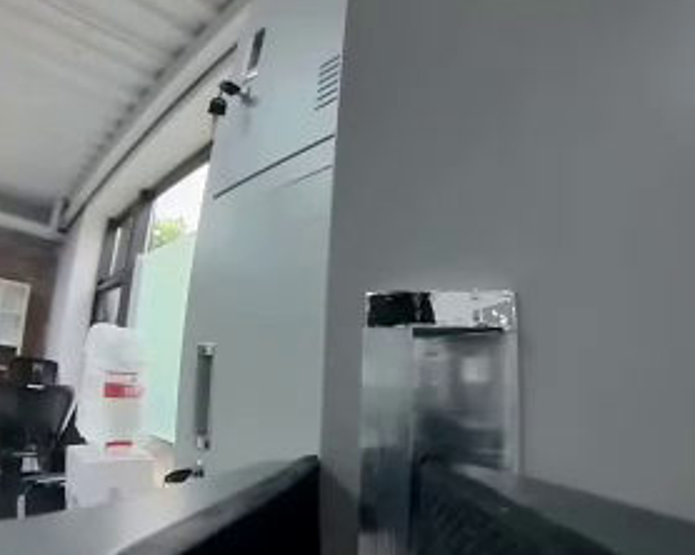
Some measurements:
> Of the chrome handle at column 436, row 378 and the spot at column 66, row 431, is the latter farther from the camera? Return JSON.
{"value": true}
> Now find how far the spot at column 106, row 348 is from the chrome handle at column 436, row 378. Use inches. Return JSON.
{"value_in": 60.3}
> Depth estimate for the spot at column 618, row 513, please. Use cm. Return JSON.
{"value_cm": 5.7}
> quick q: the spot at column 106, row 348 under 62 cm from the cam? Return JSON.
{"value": false}
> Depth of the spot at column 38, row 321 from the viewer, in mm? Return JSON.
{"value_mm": 3325}
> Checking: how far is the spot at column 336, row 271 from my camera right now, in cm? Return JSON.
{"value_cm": 11.5}
